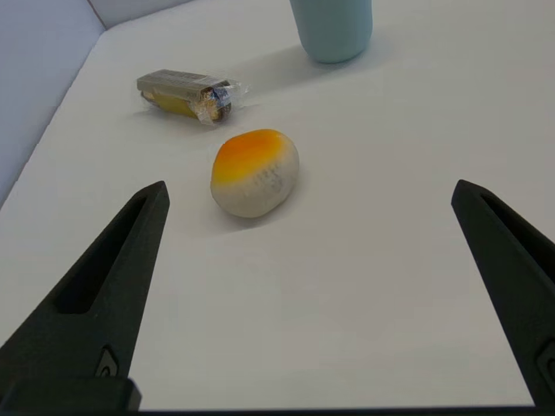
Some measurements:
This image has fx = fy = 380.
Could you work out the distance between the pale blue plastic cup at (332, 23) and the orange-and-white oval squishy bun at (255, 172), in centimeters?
Around 16.9 cm
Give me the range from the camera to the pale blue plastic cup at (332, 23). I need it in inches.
Around 12.6 in
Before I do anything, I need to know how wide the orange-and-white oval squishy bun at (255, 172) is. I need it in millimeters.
Around 58 mm
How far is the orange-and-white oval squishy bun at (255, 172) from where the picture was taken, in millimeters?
Around 239 mm
